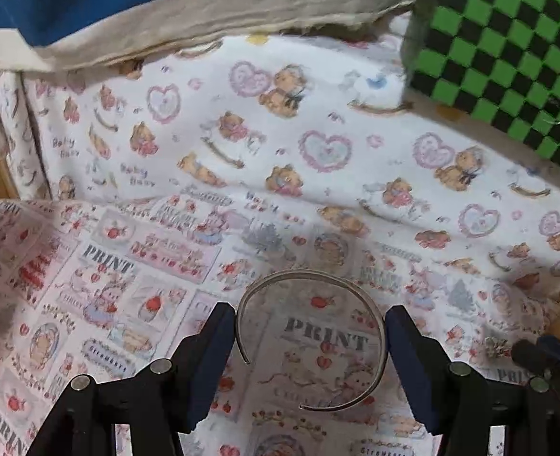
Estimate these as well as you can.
| depth separation the spot at [377, 432] to the spot at [326, 2] | 21 mm |
| camera-nearest of the spot at [447, 316] and the spot at [428, 94] | the spot at [428, 94] |
| the spot at [168, 172] distance to camera | 255 mm |
| sensor-to-spot at [400, 26] distance | 205 mm |
